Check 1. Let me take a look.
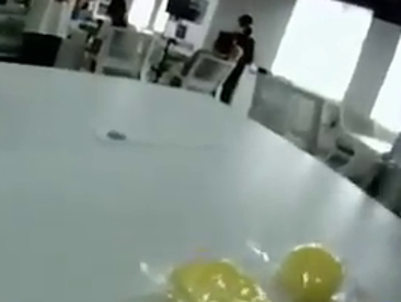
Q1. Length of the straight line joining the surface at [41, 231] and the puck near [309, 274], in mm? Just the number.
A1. 298

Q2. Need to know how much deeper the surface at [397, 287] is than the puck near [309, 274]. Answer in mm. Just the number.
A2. 96

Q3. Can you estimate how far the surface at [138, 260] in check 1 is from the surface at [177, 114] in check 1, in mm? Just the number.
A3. 645

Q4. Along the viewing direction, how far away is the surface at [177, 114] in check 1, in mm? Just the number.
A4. 922

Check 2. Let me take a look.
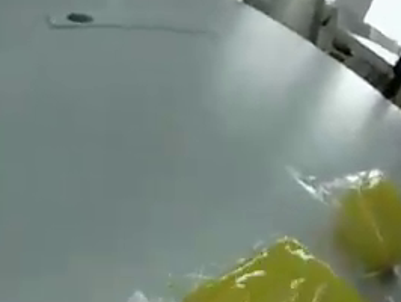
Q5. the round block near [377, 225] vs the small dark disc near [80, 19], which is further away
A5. small dark disc

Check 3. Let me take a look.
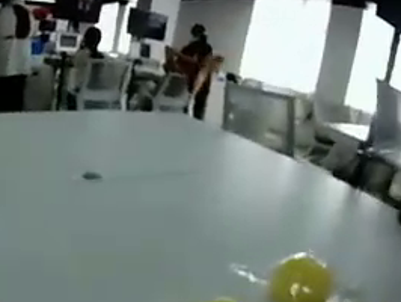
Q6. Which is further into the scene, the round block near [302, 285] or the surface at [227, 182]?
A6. surface at [227, 182]

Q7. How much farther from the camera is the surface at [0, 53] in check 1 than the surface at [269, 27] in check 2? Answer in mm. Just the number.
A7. 1852

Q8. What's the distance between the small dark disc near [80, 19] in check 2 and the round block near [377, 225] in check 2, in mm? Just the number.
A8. 426

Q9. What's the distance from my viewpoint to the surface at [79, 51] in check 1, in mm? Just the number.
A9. 2899

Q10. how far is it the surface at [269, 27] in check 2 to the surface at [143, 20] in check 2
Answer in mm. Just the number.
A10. 423

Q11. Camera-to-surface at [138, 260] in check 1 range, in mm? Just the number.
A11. 317

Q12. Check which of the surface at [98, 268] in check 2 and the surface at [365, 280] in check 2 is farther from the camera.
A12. surface at [365, 280] in check 2

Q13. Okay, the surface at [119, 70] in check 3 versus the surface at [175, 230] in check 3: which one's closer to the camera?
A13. surface at [175, 230] in check 3

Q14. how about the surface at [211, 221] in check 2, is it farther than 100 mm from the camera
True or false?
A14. true

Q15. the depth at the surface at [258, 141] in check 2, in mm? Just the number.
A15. 297

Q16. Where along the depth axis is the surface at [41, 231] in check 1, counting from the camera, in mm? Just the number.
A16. 297

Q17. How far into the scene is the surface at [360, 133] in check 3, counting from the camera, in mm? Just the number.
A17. 2327

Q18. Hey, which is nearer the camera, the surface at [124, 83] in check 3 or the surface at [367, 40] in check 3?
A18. surface at [124, 83] in check 3

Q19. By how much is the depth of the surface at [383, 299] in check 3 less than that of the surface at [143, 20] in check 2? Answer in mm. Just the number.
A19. 91

